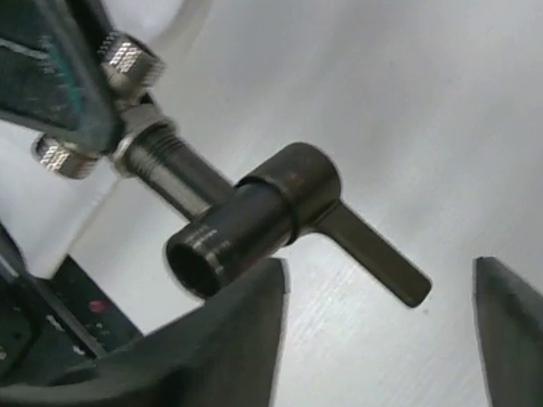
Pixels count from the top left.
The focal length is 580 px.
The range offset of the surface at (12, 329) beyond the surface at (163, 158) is 292 mm.
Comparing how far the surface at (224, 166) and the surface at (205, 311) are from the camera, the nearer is the surface at (205, 311).
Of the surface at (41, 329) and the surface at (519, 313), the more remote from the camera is the surface at (41, 329).
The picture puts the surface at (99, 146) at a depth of 199 mm.
